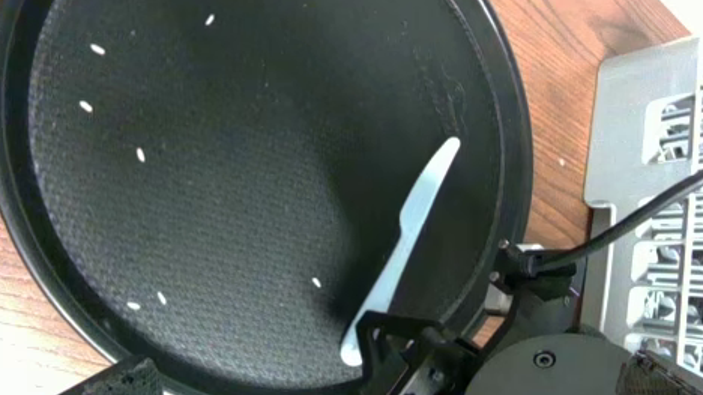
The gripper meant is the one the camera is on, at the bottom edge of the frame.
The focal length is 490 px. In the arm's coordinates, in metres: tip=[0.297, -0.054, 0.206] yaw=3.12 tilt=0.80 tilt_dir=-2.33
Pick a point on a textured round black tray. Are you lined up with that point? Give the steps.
Textured round black tray: pixel (229, 95)
Spot straight below the gripper: (171, 298)
Offset right in the image ≈ 0.025 m
Offset up in the image ≈ 0.120 m
Image right, in the arm's axes = (cos(yaw), sin(yaw)) = (cos(3.12), sin(3.12)) = (-1.000, 0.022)
Image up, in the arm's axes = (-sin(yaw), cos(yaw)) = (-0.022, -1.000)
Move = offset right · image right + offset up · image up = 0.025 · (-1.000, 0.022) + 0.120 · (-0.022, -1.000) = (-0.028, -0.119) m
Goal = tip + move = (0.297, -0.054) + (-0.028, -0.119) = (0.269, -0.173) m
Length of the move = √((-0.028)² + (-0.119)²) = 0.122 m
Lined up (within 0.02 m)? 0.122 ≥ 0.02, so no
